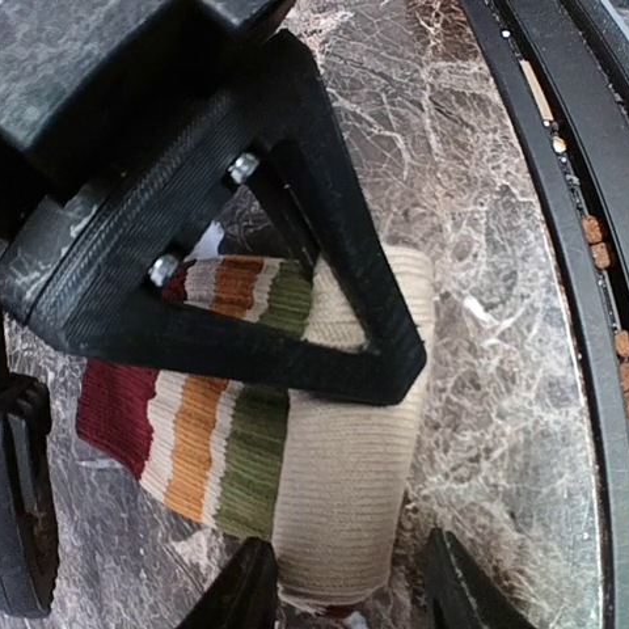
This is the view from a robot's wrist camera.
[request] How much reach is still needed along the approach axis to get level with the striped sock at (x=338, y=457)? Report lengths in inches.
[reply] 0.7 in.
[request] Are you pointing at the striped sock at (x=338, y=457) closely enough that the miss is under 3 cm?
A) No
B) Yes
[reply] B)
